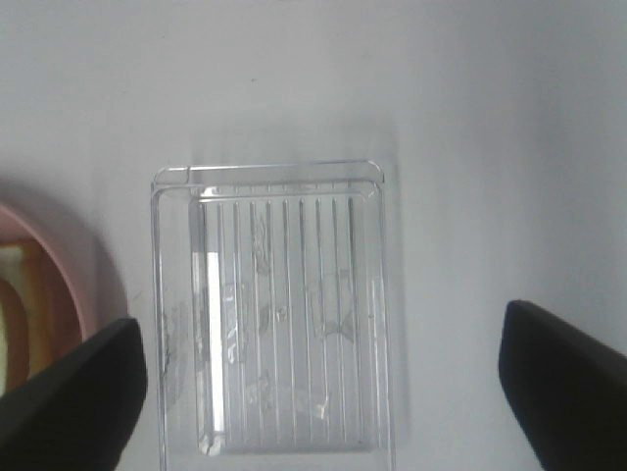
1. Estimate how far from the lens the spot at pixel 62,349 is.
329 mm
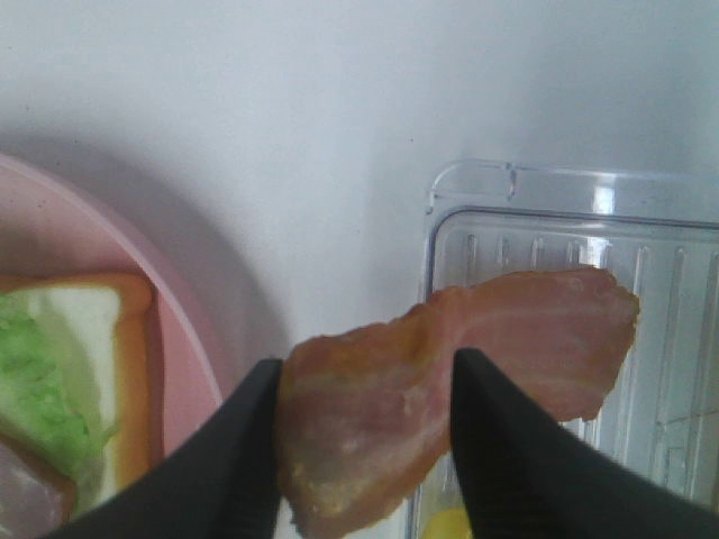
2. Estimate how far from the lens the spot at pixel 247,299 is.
194 mm
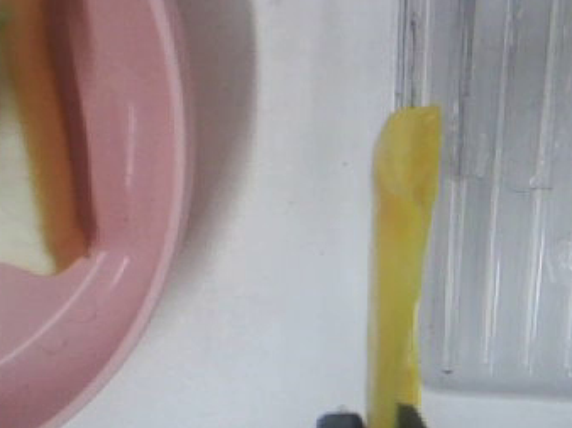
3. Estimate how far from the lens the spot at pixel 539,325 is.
229 mm
